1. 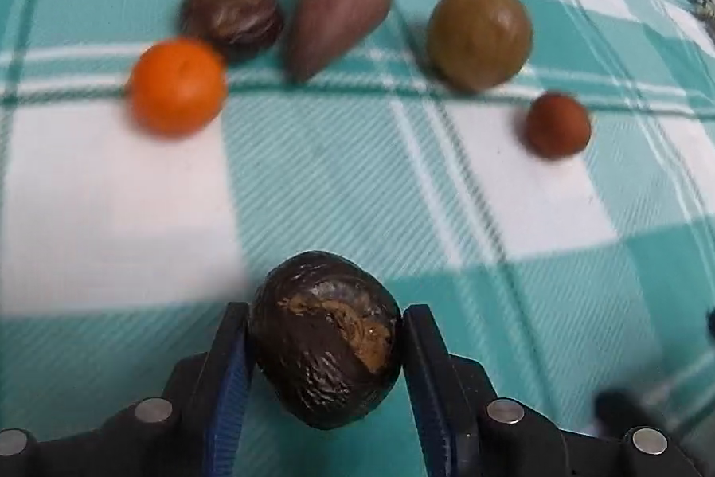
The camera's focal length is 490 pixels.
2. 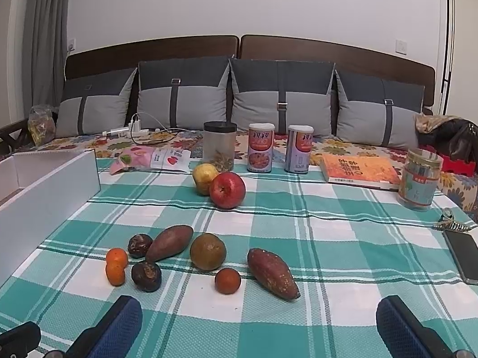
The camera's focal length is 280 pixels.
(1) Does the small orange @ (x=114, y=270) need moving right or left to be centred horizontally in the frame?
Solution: right
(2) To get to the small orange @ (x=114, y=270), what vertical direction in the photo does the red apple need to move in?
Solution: down
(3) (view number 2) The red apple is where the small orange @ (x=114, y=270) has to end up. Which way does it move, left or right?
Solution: right
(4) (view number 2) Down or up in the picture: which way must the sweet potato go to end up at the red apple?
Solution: up
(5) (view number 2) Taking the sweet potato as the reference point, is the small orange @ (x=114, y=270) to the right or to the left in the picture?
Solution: left
